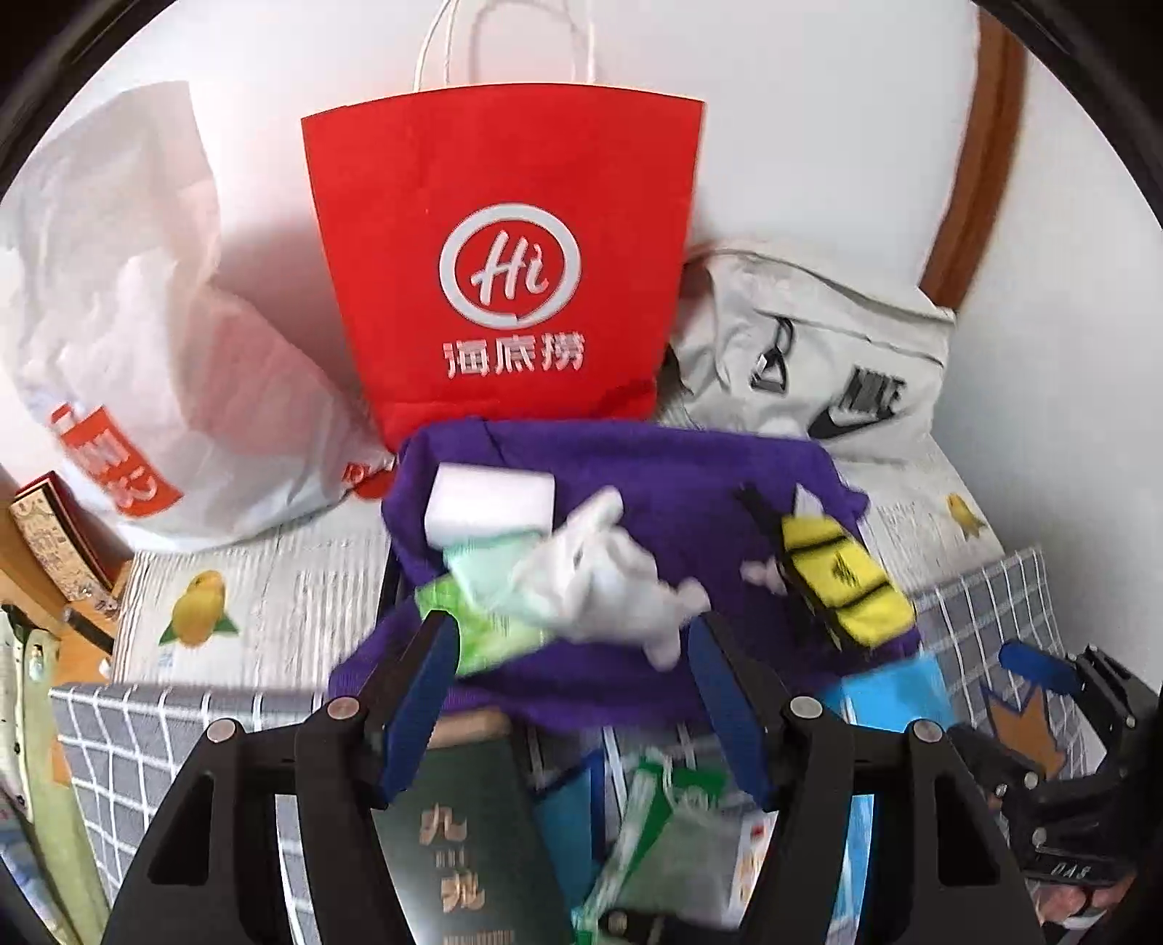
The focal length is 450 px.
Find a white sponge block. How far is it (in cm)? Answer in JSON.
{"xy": [474, 503], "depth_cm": 27.9}
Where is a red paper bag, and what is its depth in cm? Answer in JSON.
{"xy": [506, 231], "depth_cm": 22.0}
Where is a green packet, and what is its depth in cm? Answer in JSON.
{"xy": [491, 641], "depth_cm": 23.1}
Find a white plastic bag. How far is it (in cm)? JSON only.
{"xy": [200, 428], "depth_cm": 17.9}
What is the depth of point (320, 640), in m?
0.249
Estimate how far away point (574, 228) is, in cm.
22.6
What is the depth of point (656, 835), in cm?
19.1
